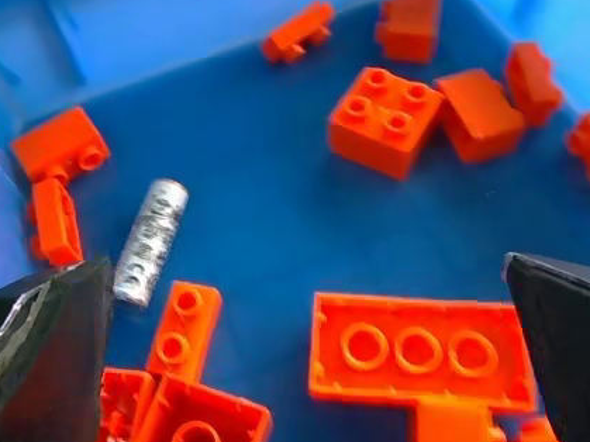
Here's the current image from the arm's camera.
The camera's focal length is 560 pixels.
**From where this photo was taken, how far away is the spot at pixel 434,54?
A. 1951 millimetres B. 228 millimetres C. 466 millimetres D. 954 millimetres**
B

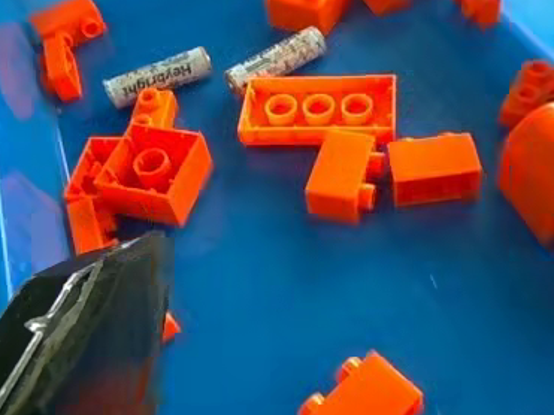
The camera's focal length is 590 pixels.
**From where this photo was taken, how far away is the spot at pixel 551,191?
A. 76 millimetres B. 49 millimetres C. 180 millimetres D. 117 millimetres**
C

